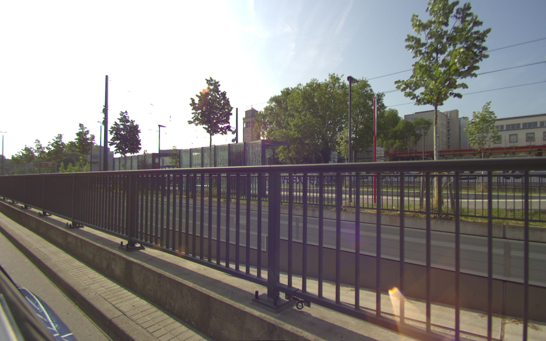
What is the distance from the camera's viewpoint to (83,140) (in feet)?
87.6

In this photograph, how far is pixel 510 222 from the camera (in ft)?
20.0

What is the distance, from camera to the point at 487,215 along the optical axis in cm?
672

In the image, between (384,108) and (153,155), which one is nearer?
(153,155)

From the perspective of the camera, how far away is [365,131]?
6124 cm

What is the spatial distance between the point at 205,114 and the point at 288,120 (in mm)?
35994

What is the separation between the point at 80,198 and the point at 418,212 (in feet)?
23.3

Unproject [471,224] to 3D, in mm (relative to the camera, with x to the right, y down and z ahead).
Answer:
(4198, 1097, 5879)

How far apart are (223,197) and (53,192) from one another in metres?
5.81

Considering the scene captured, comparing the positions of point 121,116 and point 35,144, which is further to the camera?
point 35,144

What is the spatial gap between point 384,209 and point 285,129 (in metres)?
44.4

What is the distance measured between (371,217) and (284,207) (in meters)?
2.90

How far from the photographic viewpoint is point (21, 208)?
8.44 metres

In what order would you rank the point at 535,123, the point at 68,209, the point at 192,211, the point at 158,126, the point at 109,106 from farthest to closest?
the point at 535,123, the point at 109,106, the point at 158,126, the point at 192,211, the point at 68,209

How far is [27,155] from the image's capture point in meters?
47.2

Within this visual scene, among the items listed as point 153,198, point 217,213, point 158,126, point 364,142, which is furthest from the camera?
point 364,142

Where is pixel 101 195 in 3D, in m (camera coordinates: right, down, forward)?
(-2.61, 0.39, 4.44)

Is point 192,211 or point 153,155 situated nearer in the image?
point 192,211

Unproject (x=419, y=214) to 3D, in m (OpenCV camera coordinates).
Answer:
(3.69, 1.06, 6.95)

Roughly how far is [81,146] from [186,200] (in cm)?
1995

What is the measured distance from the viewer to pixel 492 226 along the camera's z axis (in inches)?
225

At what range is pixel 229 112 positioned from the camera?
13.8 metres

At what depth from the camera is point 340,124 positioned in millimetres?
49041
